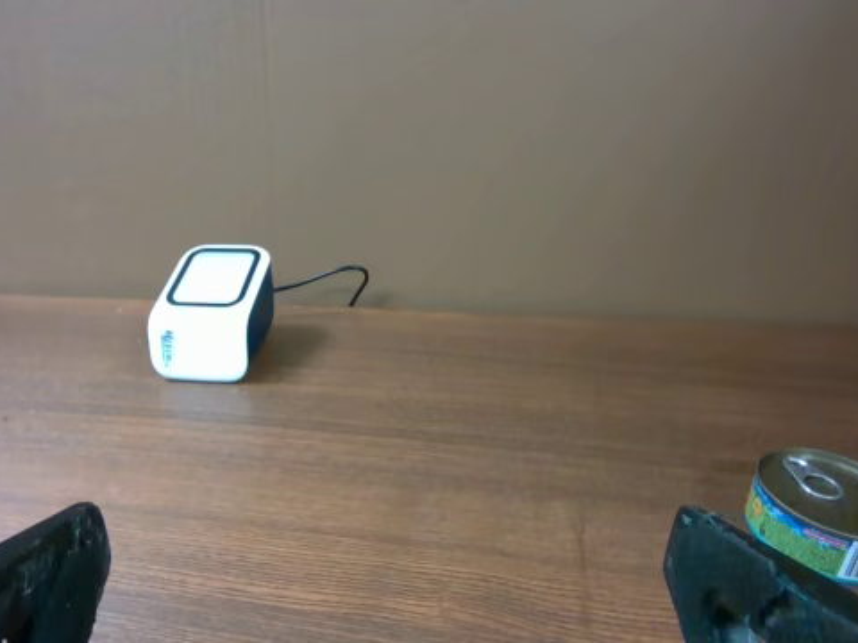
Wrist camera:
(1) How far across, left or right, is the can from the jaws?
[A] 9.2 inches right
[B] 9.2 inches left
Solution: [A]
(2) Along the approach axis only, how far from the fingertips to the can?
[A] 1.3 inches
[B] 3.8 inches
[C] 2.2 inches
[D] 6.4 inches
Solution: [D]
